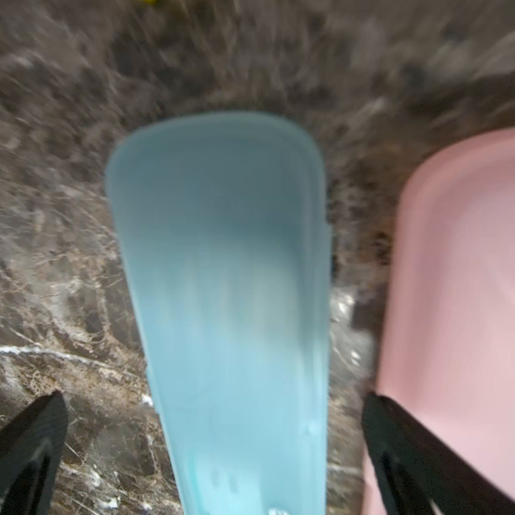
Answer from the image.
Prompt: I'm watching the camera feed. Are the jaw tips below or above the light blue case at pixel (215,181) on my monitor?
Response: below

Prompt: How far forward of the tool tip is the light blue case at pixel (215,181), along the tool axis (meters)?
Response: 0.048

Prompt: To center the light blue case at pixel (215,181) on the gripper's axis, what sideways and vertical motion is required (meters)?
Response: left by 0.001; up by 0.056

